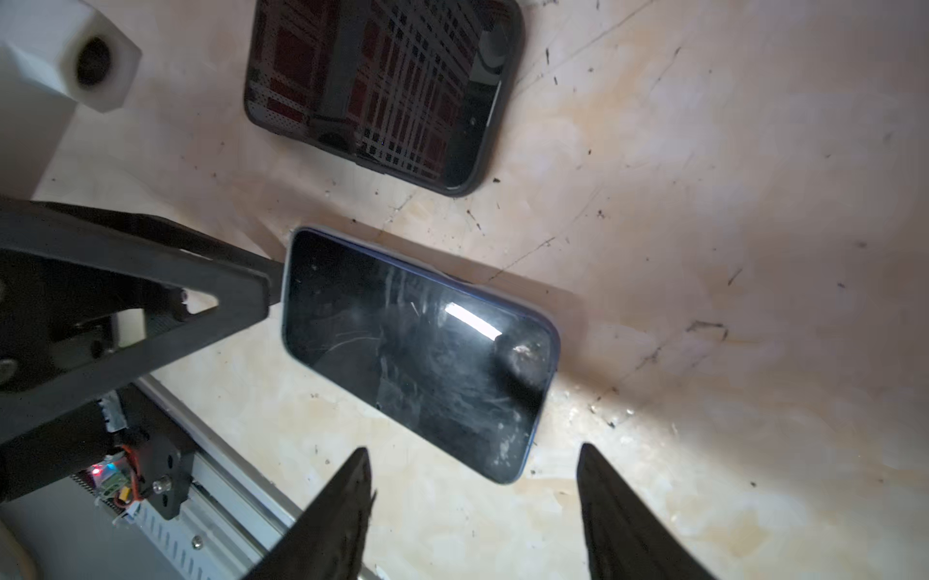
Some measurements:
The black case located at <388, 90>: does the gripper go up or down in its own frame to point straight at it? Up
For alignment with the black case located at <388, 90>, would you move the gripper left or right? Left
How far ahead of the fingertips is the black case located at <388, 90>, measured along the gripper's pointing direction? 0.105 metres
